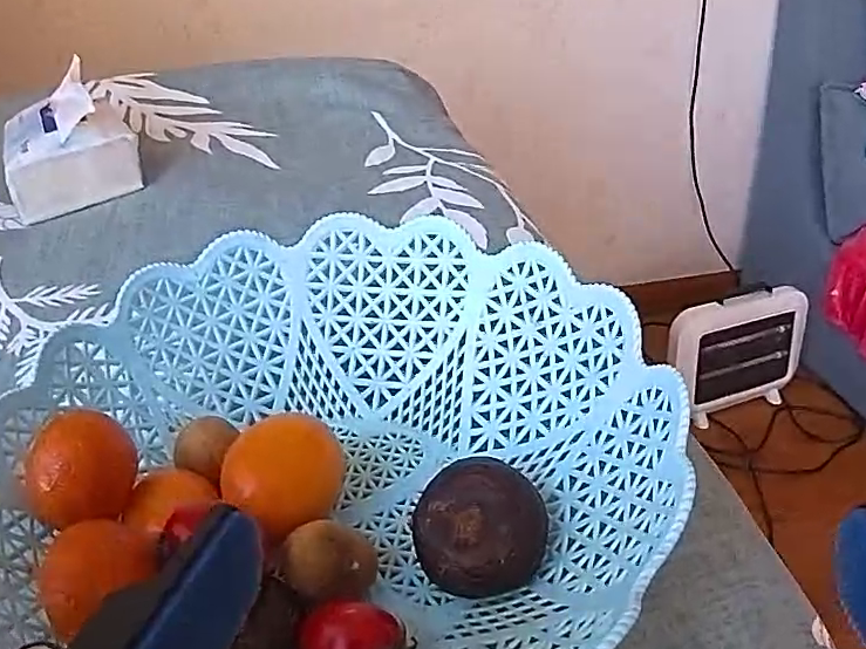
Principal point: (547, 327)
What translation vector, in mm, points from the camera to the small white heater? Axes: x forward, y left, z up.
Answer:
(1349, -384, -67)
